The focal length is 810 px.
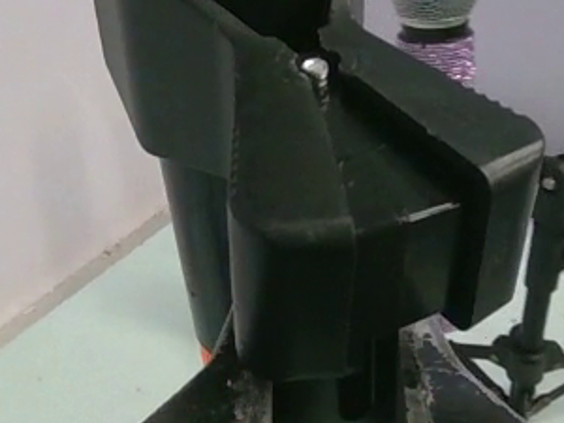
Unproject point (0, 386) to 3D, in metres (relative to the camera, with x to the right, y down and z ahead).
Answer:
(-0.187, 0.117, 0.560)

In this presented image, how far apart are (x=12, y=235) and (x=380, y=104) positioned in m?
0.553

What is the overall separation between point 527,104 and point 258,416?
0.718 metres

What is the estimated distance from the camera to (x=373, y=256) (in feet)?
0.291

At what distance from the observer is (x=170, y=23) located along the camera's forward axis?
122mm

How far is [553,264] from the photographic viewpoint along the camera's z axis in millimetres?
413

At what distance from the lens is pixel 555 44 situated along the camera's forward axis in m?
0.711

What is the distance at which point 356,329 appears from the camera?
0.305 ft

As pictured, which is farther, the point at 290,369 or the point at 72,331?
the point at 72,331

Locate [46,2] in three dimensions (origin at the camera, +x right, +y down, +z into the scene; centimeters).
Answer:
(-16.1, -14.4, 57.7)

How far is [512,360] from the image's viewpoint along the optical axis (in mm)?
462

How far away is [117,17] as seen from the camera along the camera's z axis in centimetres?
13.2

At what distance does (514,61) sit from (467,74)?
0.353 m

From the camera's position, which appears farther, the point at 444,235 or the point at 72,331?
the point at 72,331

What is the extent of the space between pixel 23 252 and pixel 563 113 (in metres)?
0.485

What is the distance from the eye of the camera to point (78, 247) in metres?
0.672

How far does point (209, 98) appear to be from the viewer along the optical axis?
123 millimetres

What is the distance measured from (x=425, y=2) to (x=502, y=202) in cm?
33.1

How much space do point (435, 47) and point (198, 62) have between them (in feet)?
1.018

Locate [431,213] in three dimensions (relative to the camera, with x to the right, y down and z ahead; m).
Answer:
(0.017, 0.000, 0.089)
